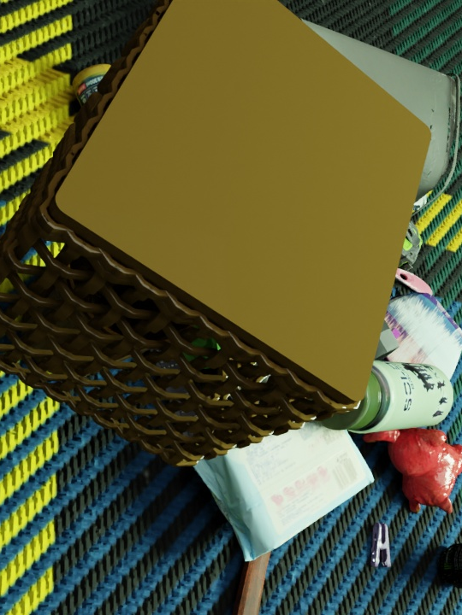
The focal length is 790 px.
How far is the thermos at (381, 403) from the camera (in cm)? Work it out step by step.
Edges: (322, 420), (444, 419)
Actual span parallel to the image plane ≈ 13.2 cm
Apparent span = √((444 − 322)² + (420 − 419)²) = 122 px
Distance from the camera = focal length × actual span ÷ apparent span = 790 × 13.2 ÷ 122 = 85.5 cm
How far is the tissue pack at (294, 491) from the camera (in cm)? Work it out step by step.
Edges: (221, 511), (353, 439)
Actual span parallel to the image plane ≈ 15.4 cm
Apparent span = √((353 − 221)² + (511 − 439)²) = 150 px
Distance from the camera = focal length × actual span ÷ apparent span = 790 × 15.4 ÷ 150 = 81.1 cm
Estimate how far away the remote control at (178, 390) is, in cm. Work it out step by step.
Edges: (172, 356), (175, 441)
Actual span parallel to the image plane ≈ 9.0 cm
Apparent span = √((175 − 172)² + (441 − 356)²) = 85 px
Distance from the camera = focal length × actual span ÷ apparent span = 790 × 9.0 ÷ 85 = 83.6 cm
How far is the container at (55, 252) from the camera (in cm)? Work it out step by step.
Edges: (20, 259), (205, 343)
Actual span parallel to the image plane ≈ 18.9 cm
Apparent span = √((205 − 20)² + (343 − 259)²) = 203 px
Distance from the camera = focal length × actual span ÷ apparent span = 790 × 18.9 ÷ 203 = 73.6 cm
